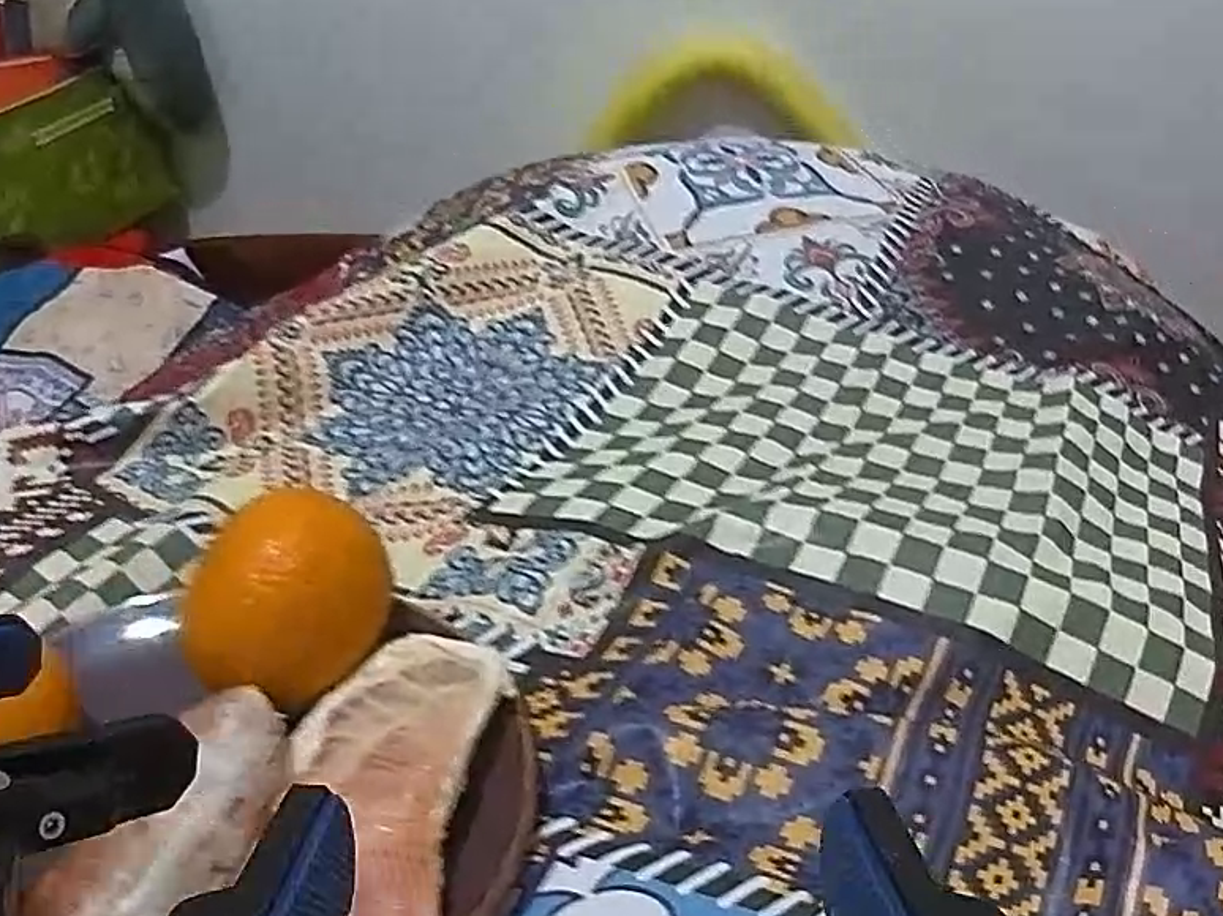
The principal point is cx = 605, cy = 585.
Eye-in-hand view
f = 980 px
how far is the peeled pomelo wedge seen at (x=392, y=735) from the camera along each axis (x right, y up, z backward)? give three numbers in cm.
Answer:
(-4.6, -4.0, -23.7)
